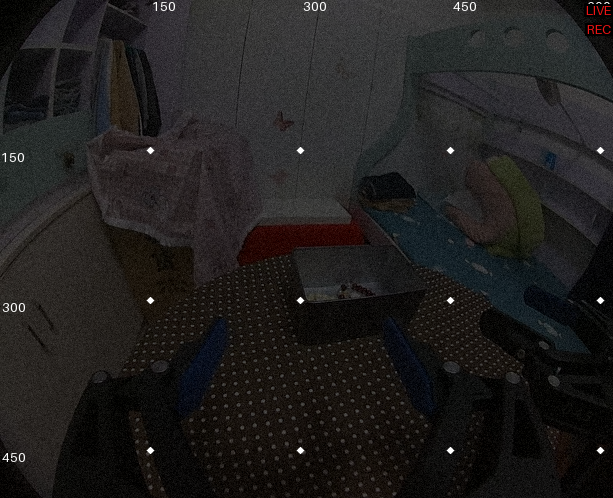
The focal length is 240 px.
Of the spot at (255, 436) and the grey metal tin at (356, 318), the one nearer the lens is the spot at (255, 436).
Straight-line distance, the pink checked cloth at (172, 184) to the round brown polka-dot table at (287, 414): 68 cm.
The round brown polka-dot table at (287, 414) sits 18 cm from the camera.
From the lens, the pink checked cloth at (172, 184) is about 61 cm away.
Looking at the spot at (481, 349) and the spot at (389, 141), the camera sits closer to the spot at (481, 349).
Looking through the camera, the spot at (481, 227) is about 113 cm away.
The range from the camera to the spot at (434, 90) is 119 cm.
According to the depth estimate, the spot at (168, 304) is 91 cm from the camera.
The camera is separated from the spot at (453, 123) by 137 cm.
